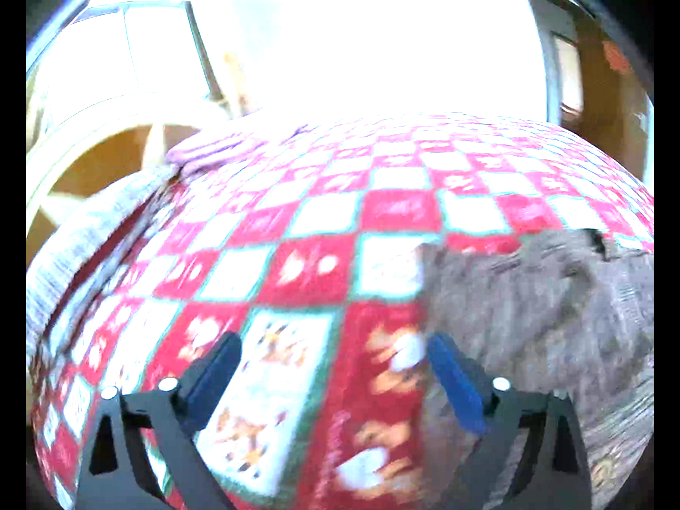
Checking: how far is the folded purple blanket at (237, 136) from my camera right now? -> 70.6 centimeters
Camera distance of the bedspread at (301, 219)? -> 31.8 centimeters
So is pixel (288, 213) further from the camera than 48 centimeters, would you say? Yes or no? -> no
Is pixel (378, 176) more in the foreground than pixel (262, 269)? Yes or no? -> no
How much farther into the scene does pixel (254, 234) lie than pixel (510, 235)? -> 10.7 centimeters
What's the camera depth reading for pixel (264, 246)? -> 29.6 centimeters
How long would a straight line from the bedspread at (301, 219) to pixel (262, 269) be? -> 9.4 centimeters
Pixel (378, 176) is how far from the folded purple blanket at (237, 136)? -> 61.3 centimeters
